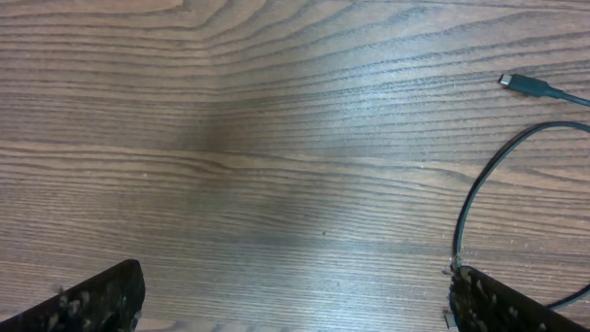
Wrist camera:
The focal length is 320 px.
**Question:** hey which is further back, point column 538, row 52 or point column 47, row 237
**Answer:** point column 47, row 237

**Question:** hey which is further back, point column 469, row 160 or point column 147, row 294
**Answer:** point column 147, row 294

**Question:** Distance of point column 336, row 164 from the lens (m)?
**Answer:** Approximately 0.262 metres.

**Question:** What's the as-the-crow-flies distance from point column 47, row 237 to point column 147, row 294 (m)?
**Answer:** Roughly 0.104 metres in a straight line.

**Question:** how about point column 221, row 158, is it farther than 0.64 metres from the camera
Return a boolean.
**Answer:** False

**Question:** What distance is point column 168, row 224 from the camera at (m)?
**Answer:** Roughly 0.280 metres from the viewpoint.

